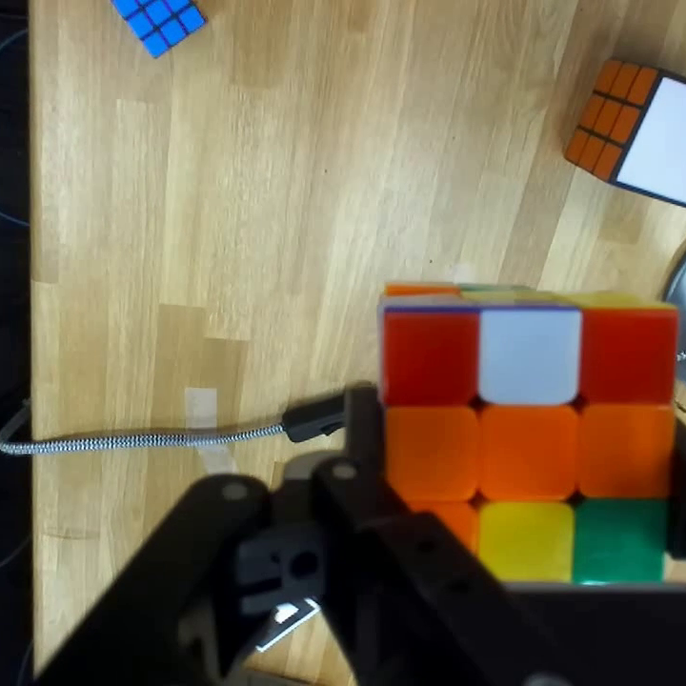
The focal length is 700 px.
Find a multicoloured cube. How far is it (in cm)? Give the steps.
Position in the image: (526, 373)
Opposite edges: (385, 429), (673, 438)
Size in the image = √((673 - 385)² + (438 - 429)²) = 288 px
Actual size ≈ 5.7 cm
Depth = focal length · actual size / size in the image = 700 · 5.7 / 288 = 13.9 cm
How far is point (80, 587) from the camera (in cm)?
46.3
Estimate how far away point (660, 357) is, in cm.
13.7
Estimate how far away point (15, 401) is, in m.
1.180
